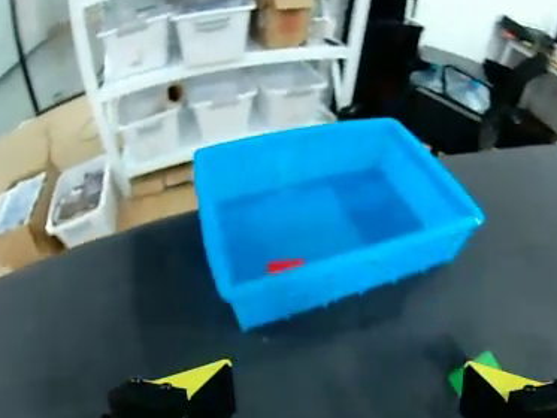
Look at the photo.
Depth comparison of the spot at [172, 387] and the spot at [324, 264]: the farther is the spot at [324, 264].
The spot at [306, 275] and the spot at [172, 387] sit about 5.2 inches from each other.
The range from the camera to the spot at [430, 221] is 11.8 inches.
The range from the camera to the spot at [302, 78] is 56.1 inches.
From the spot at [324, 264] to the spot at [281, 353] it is 3.3 inches.
